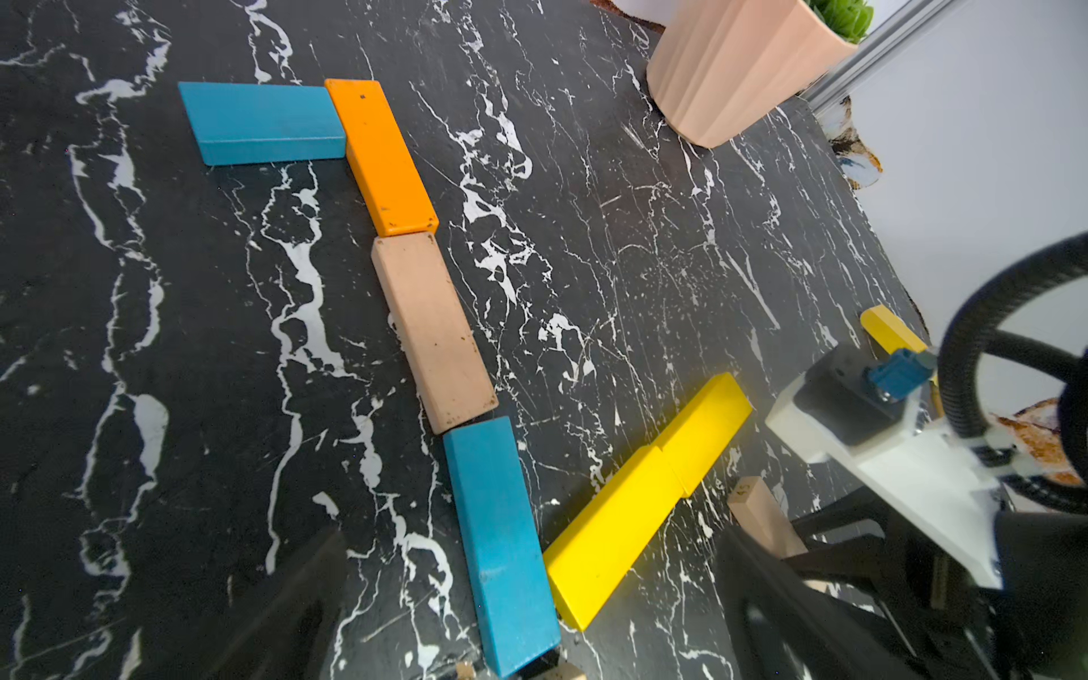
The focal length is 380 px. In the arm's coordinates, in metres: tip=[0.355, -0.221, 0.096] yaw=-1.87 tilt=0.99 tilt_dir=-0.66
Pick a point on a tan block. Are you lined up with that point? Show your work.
Tan block: at (421, 293)
Going straight down, the gripper lands at: (440, 534)
Offset right in the picture ≈ -0.023 m
Offset up in the picture ≈ 0.096 m
Picture right, in the arm's axes = (cos(yaw), sin(yaw)) = (cos(-1.87), sin(-1.87)) = (-0.295, -0.956)
Picture up, in the arm's axes = (-sin(yaw), cos(yaw)) = (0.956, -0.295)
Move = offset right · picture right + offset up · picture up = -0.023 · (-0.295, -0.956) + 0.096 · (0.956, -0.295) = (0.099, -0.006) m
Goal = tip + move = (0.355, -0.221) + (0.099, -0.006) = (0.454, -0.227) m
Length of the move = √(0.099² + (-0.006)²) = 0.099 m
Lined up (within 0.02 m)? 0.099 ≥ 0.02, so no
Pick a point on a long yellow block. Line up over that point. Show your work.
Long yellow block: at (598, 546)
Going straight down, the gripper lands at: (440, 534)
Offset right in the picture ≈ 0.070 m
Offset up in the picture ≈ -0.006 m
Picture right, in the arm's axes = (cos(yaw), sin(yaw)) = (cos(-1.87), sin(-1.87)) = (-0.295, -0.956)
Picture up, in the arm's axes = (-sin(yaw), cos(yaw)) = (0.956, -0.295)
Move = offset right · picture right + offset up · picture up = 0.070 · (-0.295, -0.956) + (-0.006) · (0.956, -0.295) = (-0.026, -0.065) m
Goal = tip + move = (0.355, -0.221) + (-0.026, -0.065) = (0.329, -0.286) m
Length of the move = √((-0.026)² + (-0.065)²) = 0.070 m
Lined up to begin with (within 0.02 m)? 0.070 ≥ 0.02, so no
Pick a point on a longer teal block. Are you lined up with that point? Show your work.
Longer teal block: at (511, 593)
Going straight down, the gripper lands at: (440, 534)
Offset right in the picture ≈ 0.027 m
Offset up in the picture ≈ -0.020 m
Picture right, in the arm's axes = (cos(yaw), sin(yaw)) = (cos(-1.87), sin(-1.87)) = (-0.295, -0.956)
Picture up, in the arm's axes = (-sin(yaw), cos(yaw)) = (0.956, -0.295)
Move = offset right · picture right + offset up · picture up = 0.027 · (-0.295, -0.956) + (-0.020) · (0.956, -0.295) = (-0.027, -0.020) m
Goal = tip + move = (0.355, -0.221) + (-0.027, -0.020) = (0.328, -0.241) m
Length of the move = √((-0.027)² + (-0.020)²) = 0.034 m
Lined up (within 0.02 m)? 0.034 ≥ 0.02, so no
